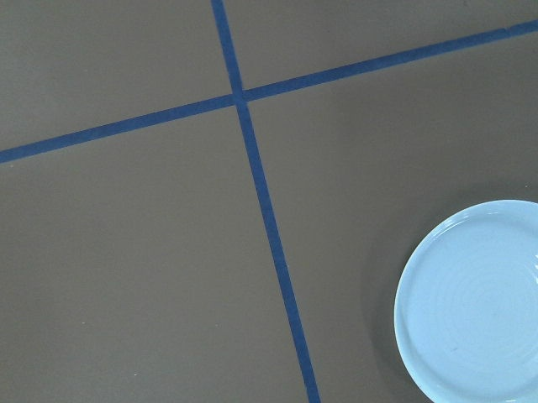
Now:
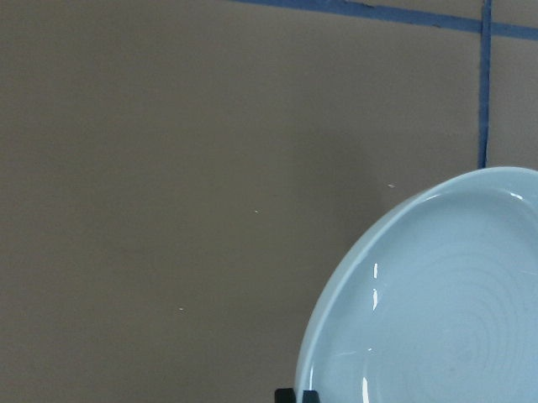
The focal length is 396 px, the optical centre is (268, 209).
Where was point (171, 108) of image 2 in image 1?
[451, 130]
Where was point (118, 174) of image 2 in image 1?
[428, 181]
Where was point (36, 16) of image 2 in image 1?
[362, 98]
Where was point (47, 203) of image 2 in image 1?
[391, 209]
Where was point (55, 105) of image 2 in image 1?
[383, 148]
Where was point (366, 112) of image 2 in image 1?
out of view
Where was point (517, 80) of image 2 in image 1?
out of view
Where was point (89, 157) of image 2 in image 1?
[409, 175]
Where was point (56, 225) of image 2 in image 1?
[399, 222]
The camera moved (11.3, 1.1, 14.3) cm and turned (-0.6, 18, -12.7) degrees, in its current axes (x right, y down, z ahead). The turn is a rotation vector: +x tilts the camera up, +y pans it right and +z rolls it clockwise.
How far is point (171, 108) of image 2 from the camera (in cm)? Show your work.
Match in image 1: (451, 130)
Lens distortion: small
With the camera's turn undone = (451, 130) rotated by (0.6, -18, 12.7) degrees = (328, 158)
Parallax in x = 328 − 171 = 157 px
Pixels from centre = 328 − 268 = 60 px
Depth = (focal length × move right − pixels from centre × move ahead) / parallax = (396 × 11.3 − 60 × 14.3) / 157 = (4474.8 − 858) / 157 = 3616.8 / 157 = 23.0 cm
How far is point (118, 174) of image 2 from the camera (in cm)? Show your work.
Match in image 1: (428, 181)
Lens distortion: small
With the camera's turn undone = (428, 181) rotated by (0.6, -18, 12.7) degrees = (299, 199)
Parallax in x = 299 − 118 = 181 px
Pixels from centre = 299 − 268 = 31 px
Depth = (focal length × move right − pixels from centre × move ahead) / parallax = (396 × 11.3 − 31 × 14.3) / 181 = (4474.8 − 443.3) / 181 = 4031.5 / 181 = 22.3 cm
